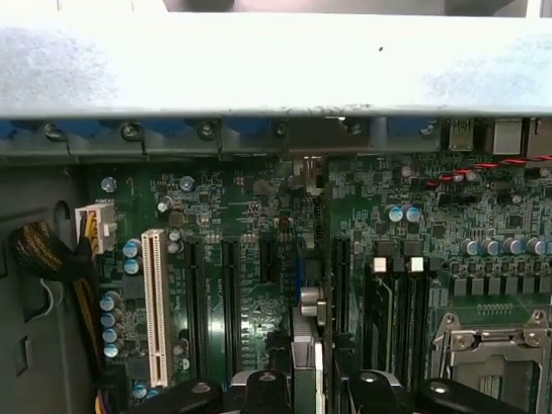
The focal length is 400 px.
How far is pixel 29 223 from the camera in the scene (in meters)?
0.16

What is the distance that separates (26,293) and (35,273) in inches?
0.93

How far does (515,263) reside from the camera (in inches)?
9.02

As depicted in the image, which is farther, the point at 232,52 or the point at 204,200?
the point at 204,200

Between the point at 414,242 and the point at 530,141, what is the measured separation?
0.08 m

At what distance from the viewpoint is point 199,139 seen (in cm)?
11.0

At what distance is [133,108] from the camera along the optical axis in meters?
0.07

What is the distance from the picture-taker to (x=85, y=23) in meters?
0.07

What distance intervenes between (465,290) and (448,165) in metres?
0.07

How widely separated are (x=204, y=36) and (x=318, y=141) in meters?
0.05

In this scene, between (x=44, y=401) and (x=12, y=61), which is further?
(x=44, y=401)

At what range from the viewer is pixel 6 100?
68 millimetres

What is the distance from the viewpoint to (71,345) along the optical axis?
20.5 centimetres

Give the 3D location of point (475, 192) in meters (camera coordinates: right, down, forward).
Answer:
(0.114, -0.008, 0.224)

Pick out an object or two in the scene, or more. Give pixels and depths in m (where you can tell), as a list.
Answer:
- gpu [309, 363]
- motherboard [259, 277]: 0.224 m

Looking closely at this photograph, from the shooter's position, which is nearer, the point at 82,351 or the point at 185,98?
the point at 185,98

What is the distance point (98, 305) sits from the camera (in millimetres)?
220

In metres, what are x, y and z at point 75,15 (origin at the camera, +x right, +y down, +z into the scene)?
(-0.033, -0.031, 0.067)
